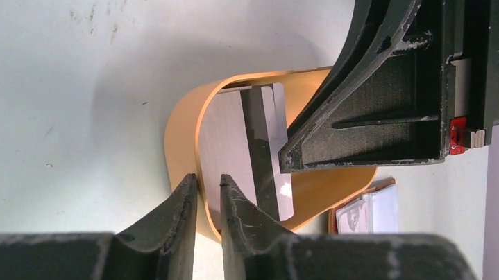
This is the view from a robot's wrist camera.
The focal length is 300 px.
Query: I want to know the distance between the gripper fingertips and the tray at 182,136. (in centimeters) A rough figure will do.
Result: 3 centimetres
